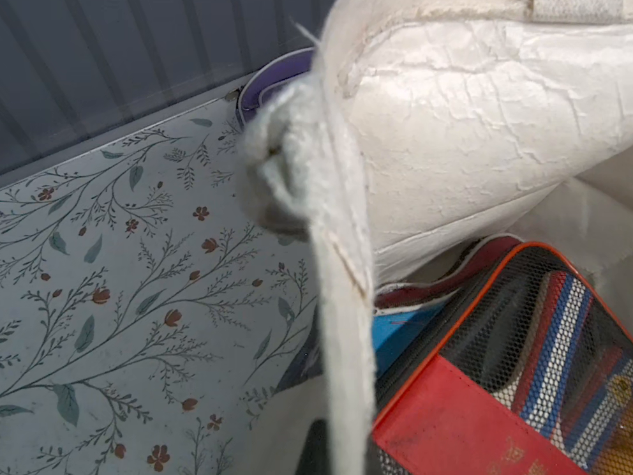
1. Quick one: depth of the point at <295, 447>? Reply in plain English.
It's about 11.0 cm away.
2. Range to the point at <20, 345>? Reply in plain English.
It's 40.1 cm away.
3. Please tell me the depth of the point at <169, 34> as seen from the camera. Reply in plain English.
The depth is 49.4 cm.
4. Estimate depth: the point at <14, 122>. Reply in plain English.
Approximately 48.5 cm.
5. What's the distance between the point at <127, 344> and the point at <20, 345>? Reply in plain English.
I get 9.4 cm.
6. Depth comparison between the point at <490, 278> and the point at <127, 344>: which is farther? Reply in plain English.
The point at <127, 344>, I'd say.
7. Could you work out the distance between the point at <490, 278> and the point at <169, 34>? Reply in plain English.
That's roughly 44.3 cm.
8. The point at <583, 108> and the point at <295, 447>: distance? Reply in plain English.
Around 15.1 cm.
